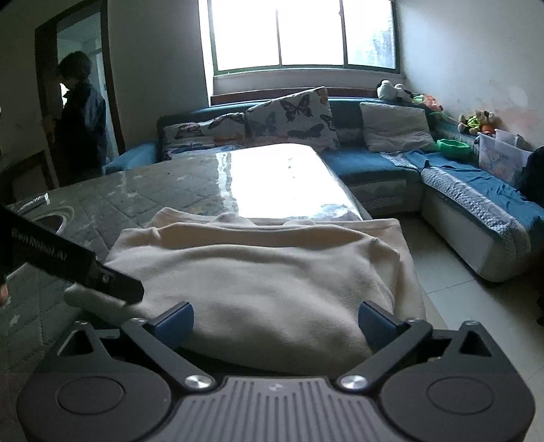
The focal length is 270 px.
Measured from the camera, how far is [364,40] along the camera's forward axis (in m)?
2.319

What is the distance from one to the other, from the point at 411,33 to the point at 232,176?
2957 millimetres

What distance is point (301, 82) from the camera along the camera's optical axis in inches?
94.80

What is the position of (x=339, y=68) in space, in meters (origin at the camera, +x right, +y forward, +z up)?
(0.711, 2.453, 1.652)

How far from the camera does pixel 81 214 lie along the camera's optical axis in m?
0.405

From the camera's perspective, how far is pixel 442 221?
1.294 meters

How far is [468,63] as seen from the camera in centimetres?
144.4

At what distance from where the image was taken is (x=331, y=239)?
22.3 centimetres

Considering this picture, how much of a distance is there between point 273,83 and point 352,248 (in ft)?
8.492

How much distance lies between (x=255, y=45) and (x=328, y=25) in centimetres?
81.5

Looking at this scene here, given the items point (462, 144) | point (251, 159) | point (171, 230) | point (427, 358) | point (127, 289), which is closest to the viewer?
point (427, 358)

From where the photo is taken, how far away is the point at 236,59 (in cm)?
237.7

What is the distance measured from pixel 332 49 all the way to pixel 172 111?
1798 millimetres

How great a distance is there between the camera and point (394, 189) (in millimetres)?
1476

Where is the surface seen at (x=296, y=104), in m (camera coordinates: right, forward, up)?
(0.175, 1.782, 0.842)

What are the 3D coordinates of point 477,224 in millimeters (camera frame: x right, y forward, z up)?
(982, 995, 4)

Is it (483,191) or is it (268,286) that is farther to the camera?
(483,191)

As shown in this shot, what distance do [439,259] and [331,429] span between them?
147.4 centimetres

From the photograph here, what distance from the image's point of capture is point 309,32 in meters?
2.281

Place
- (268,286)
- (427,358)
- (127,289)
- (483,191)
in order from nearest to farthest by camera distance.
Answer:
(427,358) → (127,289) → (268,286) → (483,191)

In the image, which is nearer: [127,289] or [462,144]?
[127,289]

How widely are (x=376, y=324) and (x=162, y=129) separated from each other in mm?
2039

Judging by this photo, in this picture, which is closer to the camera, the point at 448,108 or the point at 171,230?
the point at 171,230
